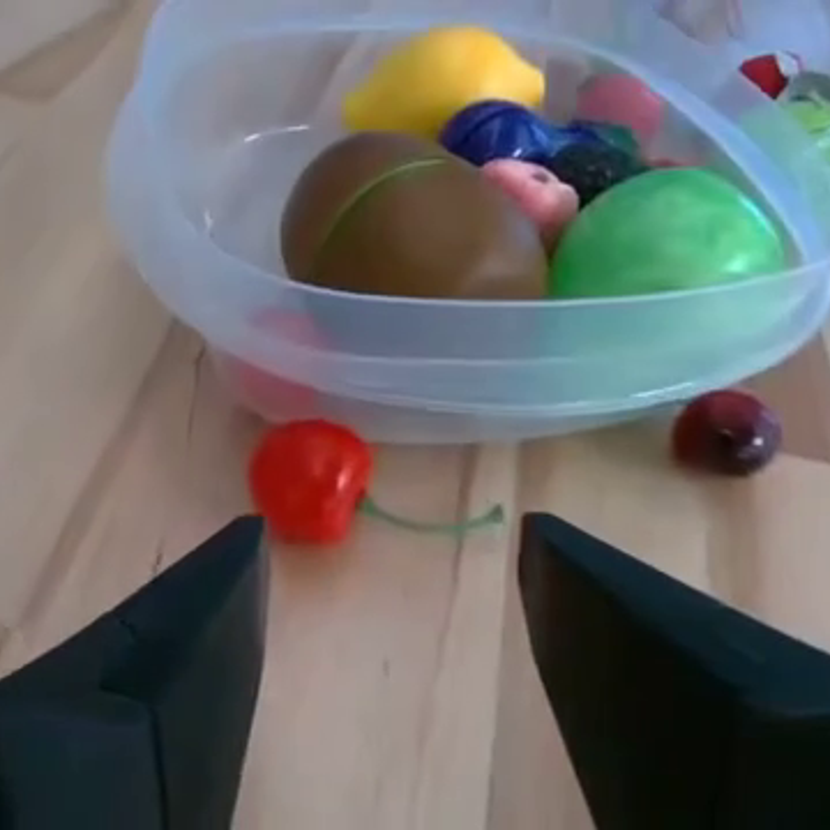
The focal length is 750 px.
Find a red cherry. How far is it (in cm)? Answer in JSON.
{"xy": [312, 480], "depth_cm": 15.1}
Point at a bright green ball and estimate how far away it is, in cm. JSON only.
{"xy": [669, 236], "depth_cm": 16.4}
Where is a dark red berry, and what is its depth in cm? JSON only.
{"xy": [727, 432], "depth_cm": 17.3}
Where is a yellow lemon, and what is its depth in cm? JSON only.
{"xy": [446, 74], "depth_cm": 22.9}
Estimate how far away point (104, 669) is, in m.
0.06
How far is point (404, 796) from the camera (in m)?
0.13
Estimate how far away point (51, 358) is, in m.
0.19
